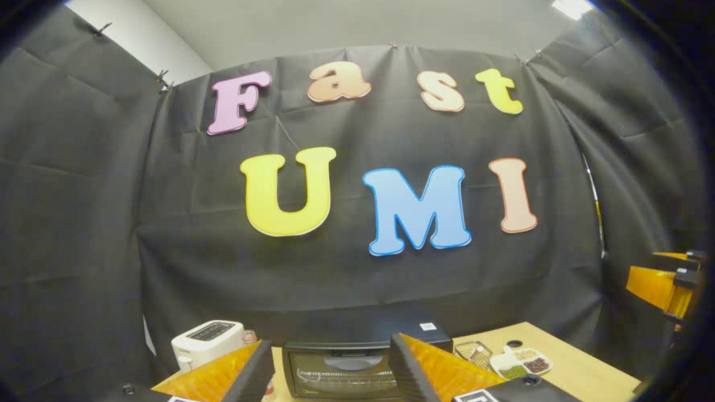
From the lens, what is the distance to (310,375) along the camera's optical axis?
41.5 cm

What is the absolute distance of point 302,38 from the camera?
1891 millimetres

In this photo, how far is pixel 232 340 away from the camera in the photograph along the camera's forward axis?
0.554 metres

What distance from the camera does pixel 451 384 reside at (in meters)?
0.081

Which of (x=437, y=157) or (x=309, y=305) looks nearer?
(x=309, y=305)

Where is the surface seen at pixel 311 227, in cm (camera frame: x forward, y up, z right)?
(85.8, -10.3, -15.5)

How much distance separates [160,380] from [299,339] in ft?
2.907

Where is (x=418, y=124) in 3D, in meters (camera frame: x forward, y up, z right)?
(0.966, 0.348, 0.248)

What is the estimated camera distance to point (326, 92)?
999 mm

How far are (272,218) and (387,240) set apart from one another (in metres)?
0.409

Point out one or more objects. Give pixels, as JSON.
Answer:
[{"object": "electric oven", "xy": [344, 371]}]

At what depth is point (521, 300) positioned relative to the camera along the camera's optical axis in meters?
0.799

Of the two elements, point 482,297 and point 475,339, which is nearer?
point 475,339

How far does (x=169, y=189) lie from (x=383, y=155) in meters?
0.895

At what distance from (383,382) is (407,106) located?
104.7 centimetres

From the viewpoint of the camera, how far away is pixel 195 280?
80.4 cm

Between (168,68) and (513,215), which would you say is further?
(168,68)

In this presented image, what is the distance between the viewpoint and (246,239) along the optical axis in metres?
0.847
